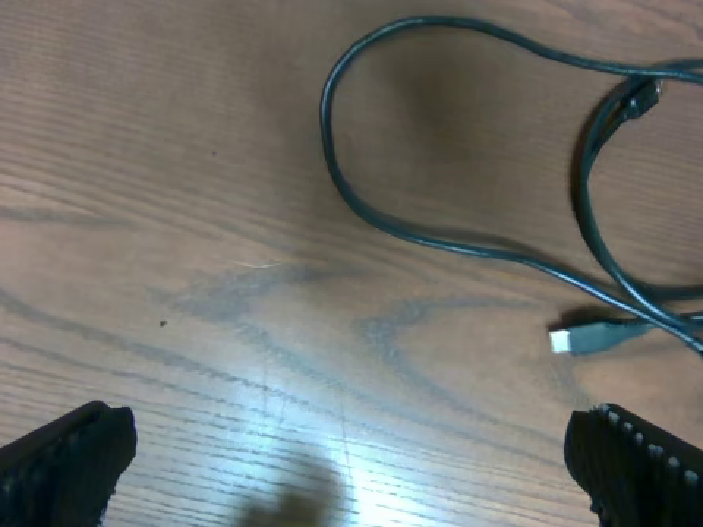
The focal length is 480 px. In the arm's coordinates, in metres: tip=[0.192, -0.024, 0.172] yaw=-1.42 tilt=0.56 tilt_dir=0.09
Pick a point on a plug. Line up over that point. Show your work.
Plug: pixel (583, 337)
Where the gripper would land: (339, 353)
Gap right in the image ≈ 0.143 m
Gap up in the image ≈ 0.011 m
Image right, in the arm's axes = (cos(yaw), sin(yaw)) = (cos(-1.42), sin(-1.42)) = (0.150, -0.989)
Image up, in the arm's axes = (-sin(yaw), cos(yaw)) = (0.989, 0.150)
Move = gap right × image right + gap up × image up = 0.143 × (0.150, -0.989) + 0.011 × (0.989, 0.150) = (0.032, -0.140) m
Goal = tip + move = (0.192, -0.024) + (0.032, -0.140) = (0.224, -0.164) m
Length of the move = √(0.032² + (-0.140)²) = 0.144 m
Lined up before the move (within 0.02 m)? 0.144 ≥ 0.02, so no
